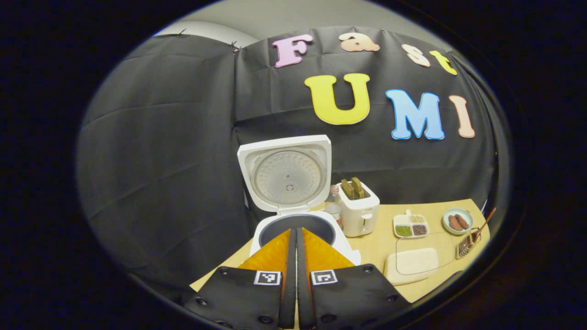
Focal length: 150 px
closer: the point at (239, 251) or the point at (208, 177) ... the point at (239, 251)
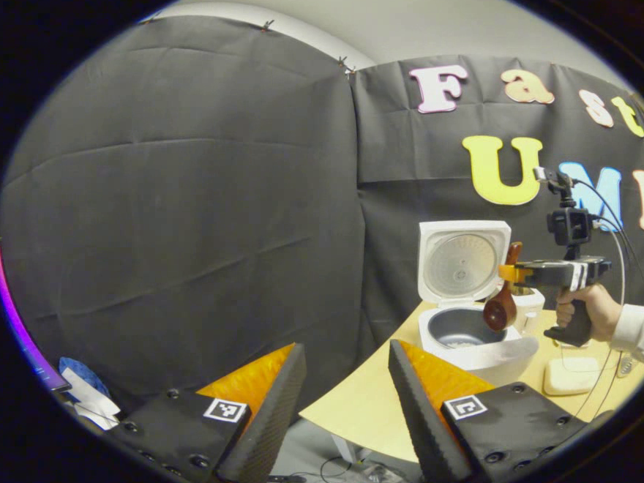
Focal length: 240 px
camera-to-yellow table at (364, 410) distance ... 39.0 cm
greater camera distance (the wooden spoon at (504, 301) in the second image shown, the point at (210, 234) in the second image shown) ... the point at (210, 234) in the second image shown
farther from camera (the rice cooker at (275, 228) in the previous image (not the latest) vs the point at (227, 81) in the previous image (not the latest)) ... the point at (227, 81) in the previous image (not the latest)
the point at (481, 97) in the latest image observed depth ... 68.3 cm
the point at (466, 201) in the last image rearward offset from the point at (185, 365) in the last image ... 33.2 cm
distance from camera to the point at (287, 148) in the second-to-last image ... 38.8 cm
